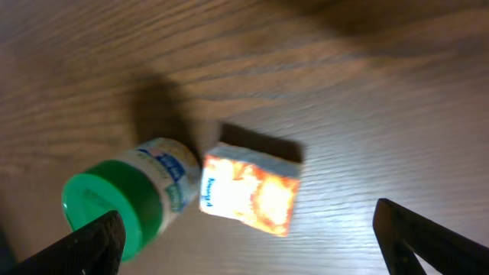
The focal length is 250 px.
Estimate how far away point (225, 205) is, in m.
0.186
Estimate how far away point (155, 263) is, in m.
0.278
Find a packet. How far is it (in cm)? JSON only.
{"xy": [250, 179], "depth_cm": 17.5}
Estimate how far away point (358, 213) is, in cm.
18.7
